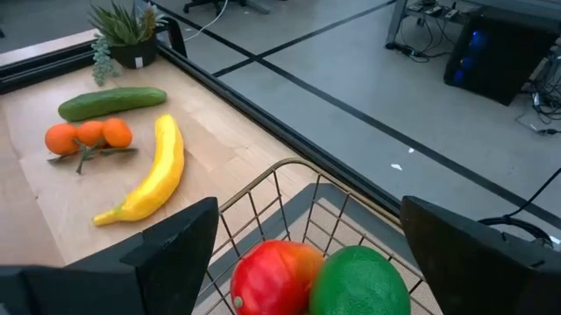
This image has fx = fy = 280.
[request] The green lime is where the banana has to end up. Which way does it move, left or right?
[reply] right
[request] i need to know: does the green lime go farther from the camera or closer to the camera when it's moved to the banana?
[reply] farther
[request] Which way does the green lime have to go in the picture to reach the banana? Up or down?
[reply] up
